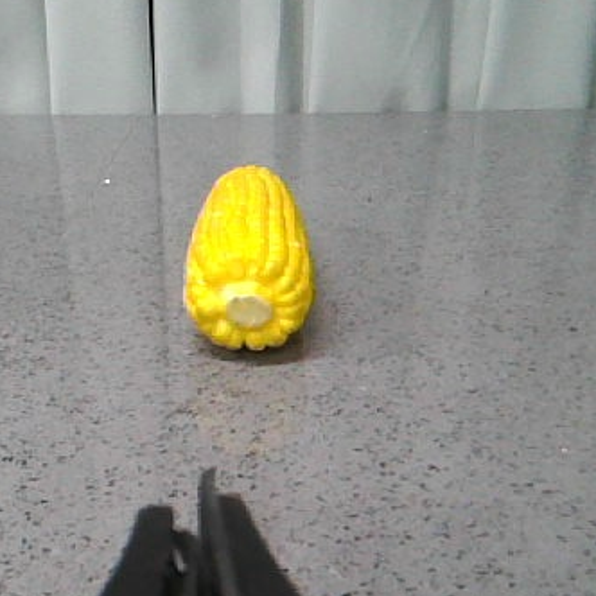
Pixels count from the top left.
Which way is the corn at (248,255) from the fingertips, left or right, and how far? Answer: My estimate is 0.9 inches to the right.
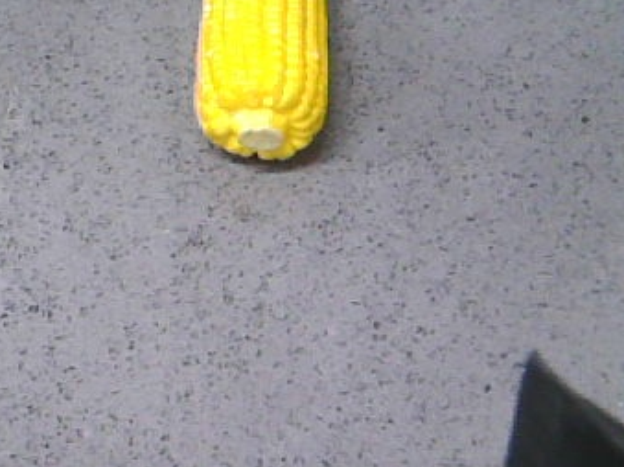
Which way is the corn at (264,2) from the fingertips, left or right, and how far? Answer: My estimate is 0.9 inches to the right.
